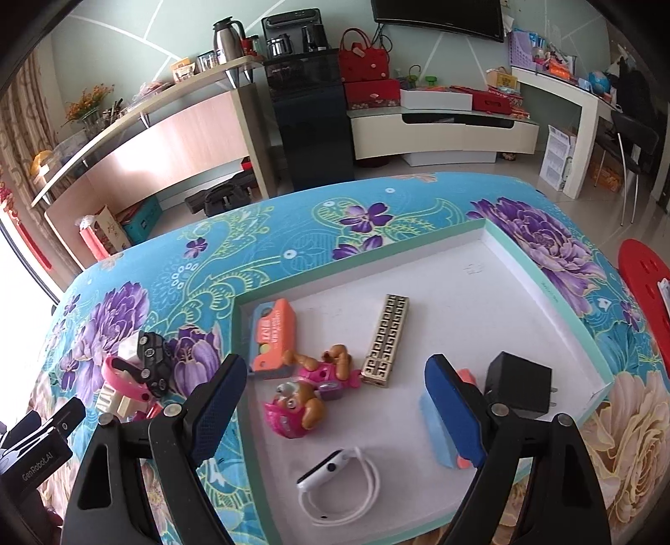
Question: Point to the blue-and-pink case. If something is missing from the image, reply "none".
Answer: (443, 439)

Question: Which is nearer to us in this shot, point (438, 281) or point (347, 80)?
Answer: It's point (438, 281).

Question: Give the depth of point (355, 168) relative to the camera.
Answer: Somewhere near 134.0 cm.

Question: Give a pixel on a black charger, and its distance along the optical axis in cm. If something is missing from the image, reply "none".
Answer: (517, 388), 13.6 cm

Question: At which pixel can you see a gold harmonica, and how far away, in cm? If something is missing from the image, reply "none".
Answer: (387, 339), 19.6 cm

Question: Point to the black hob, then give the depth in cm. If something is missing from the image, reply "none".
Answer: none

